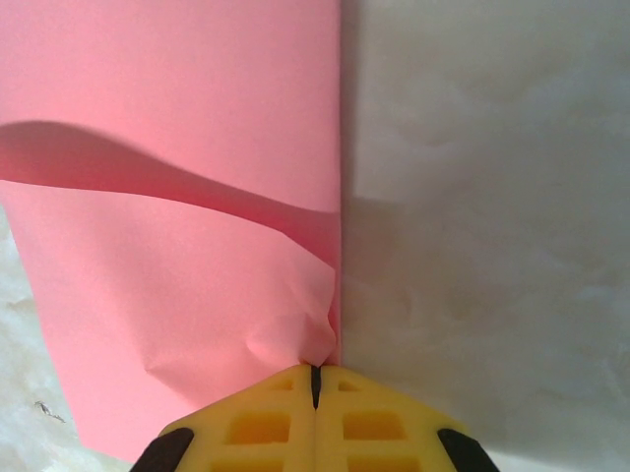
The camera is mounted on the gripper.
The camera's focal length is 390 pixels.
Query: Estimate the distance between the camera and the pink paper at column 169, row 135. Give it in inches. A rough figure will do. Write numbers in words.
Result: three inches
Query: Before grasping the pink paper, does the gripper need to go left? Answer yes or no.
Result: yes
Query: on the wrist cam picture how far up or down is the pink paper from where the fingers aim
Give it in inches. A rough figure will do. Write numbers in words.
Result: two inches up
